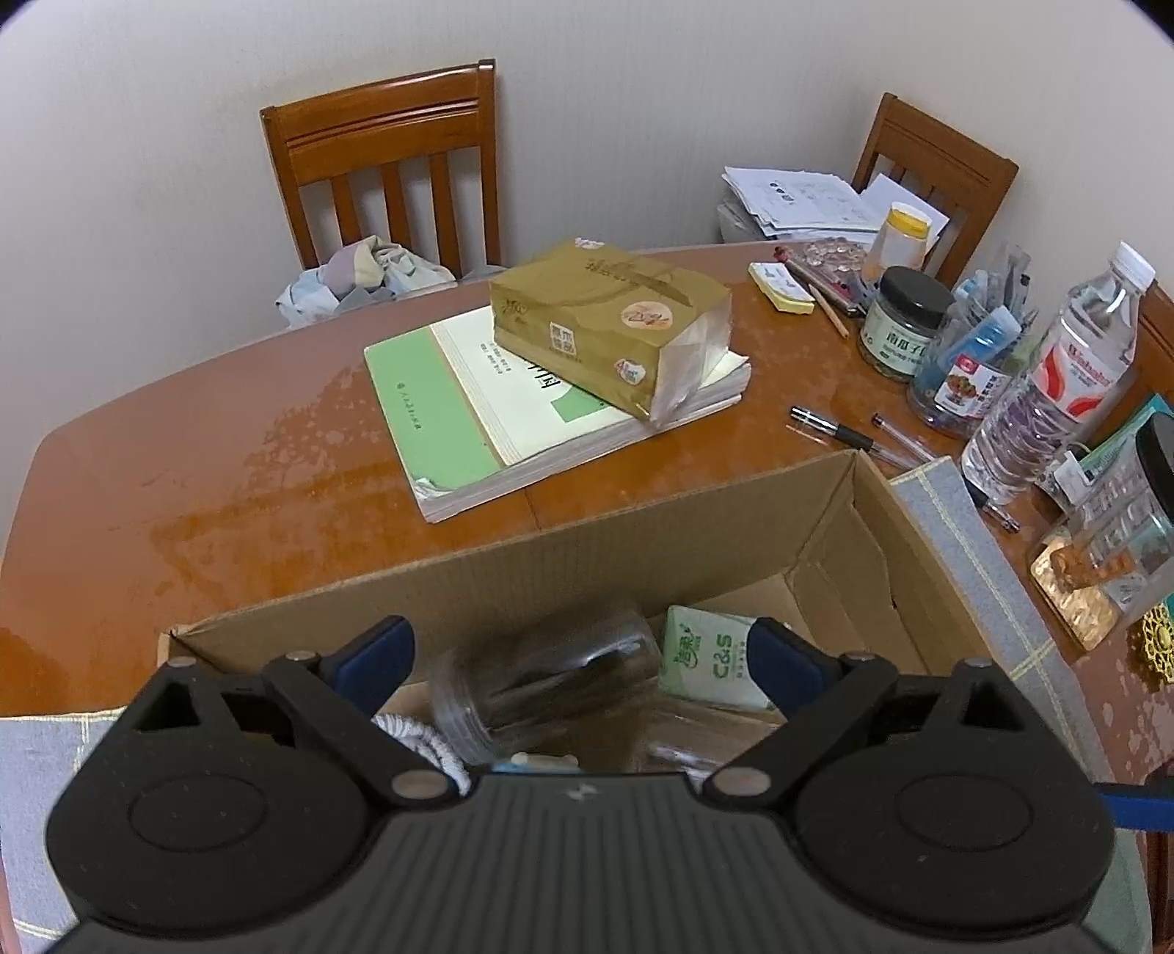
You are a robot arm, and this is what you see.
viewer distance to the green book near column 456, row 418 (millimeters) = 331
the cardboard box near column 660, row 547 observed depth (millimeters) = 214
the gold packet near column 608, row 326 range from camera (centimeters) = 29.4
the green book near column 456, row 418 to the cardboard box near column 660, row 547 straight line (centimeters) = 17.4
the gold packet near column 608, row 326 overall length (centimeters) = 13.9
